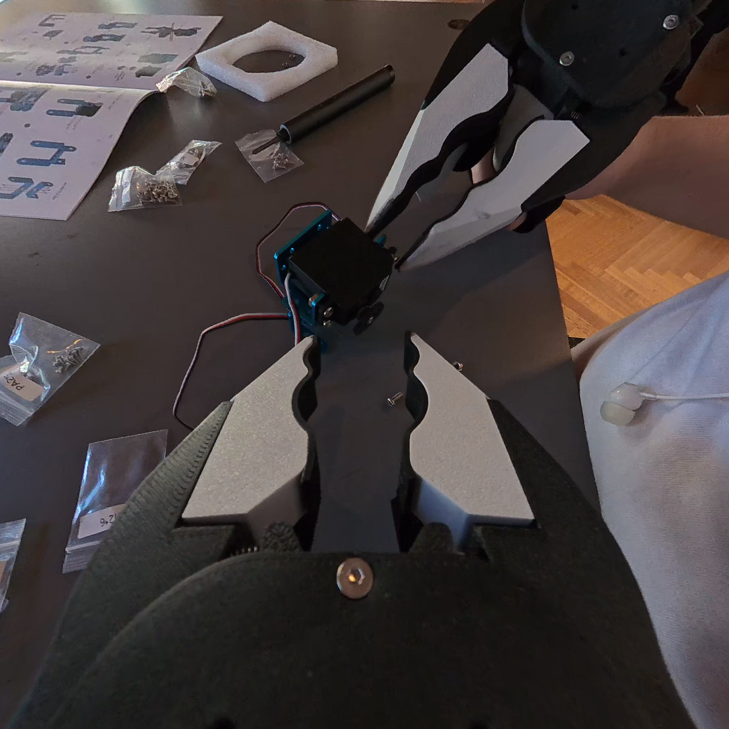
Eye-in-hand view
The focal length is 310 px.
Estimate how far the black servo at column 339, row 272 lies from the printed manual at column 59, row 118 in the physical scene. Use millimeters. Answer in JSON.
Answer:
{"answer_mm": 377}
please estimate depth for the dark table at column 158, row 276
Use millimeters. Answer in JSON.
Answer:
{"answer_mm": 224}
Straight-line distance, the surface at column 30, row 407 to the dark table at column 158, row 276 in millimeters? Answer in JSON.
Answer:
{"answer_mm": 110}
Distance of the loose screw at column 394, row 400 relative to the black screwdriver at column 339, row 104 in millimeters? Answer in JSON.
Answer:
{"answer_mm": 309}
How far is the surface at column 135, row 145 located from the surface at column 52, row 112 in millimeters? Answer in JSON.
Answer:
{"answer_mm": 93}
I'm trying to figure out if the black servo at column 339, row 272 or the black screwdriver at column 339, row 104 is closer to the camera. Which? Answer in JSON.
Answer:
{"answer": "black servo"}
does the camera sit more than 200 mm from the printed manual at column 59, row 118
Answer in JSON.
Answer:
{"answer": true}
